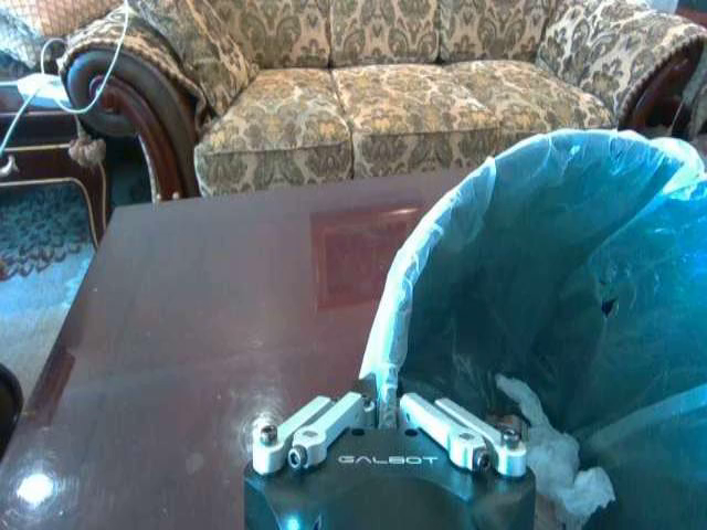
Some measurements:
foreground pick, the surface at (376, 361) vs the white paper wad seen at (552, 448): surface at (376, 361)
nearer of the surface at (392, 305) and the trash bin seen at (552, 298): surface at (392, 305)
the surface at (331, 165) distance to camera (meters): 1.229
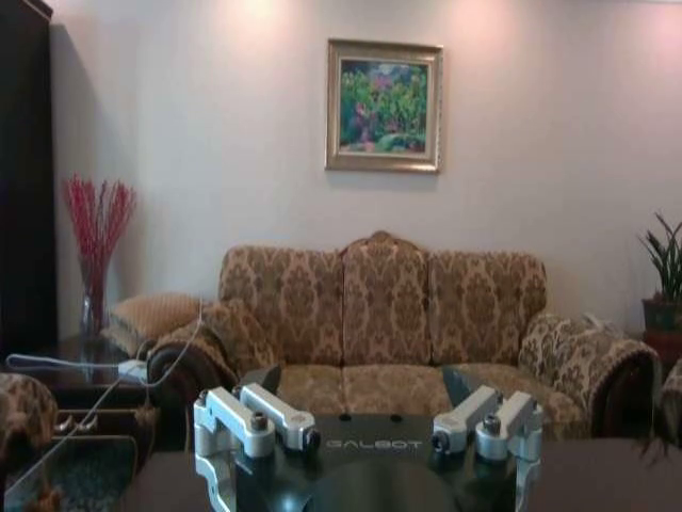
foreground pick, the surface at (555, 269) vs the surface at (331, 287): surface at (331, 287)
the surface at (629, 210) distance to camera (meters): 2.453
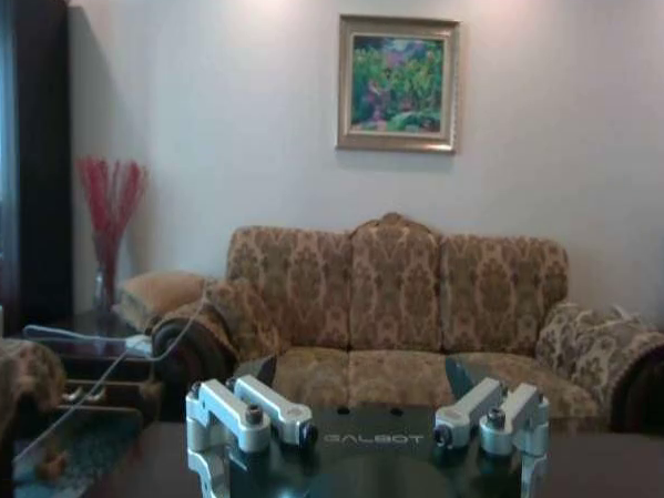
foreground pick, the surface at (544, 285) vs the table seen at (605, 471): table seen at (605, 471)
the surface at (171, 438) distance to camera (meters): 1.055
